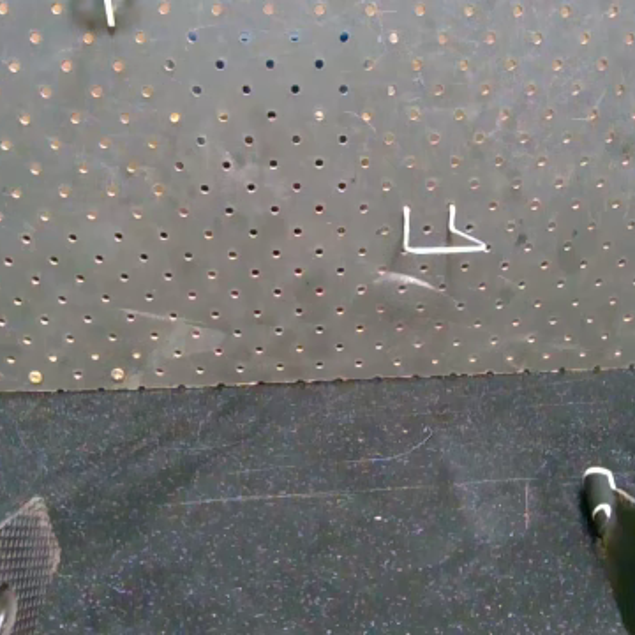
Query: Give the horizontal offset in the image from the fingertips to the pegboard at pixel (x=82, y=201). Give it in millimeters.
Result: 146mm to the left.
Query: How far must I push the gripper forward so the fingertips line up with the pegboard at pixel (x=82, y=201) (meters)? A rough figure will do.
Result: About 0.24m.
